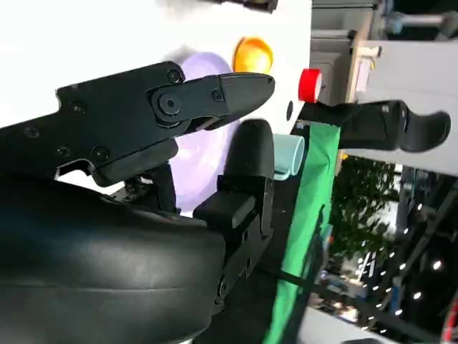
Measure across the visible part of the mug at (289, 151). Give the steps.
Physical size ≈ 8.3 cm
Edge pixels: (289, 135), (289, 176)
Size in pixels = 176 - 135 = 41 px
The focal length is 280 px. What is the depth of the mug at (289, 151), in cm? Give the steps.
Depth = focal length × physical size / size in pixels = 280 × 8.3 / 41 = 56.7 cm
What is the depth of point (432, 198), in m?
4.568
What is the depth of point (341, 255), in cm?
448.9
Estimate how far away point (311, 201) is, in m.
1.021
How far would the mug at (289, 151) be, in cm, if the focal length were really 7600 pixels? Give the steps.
Depth = focal length × physical size / size in pixels = 7600 × 8.3 / 41 = 1538.5 cm
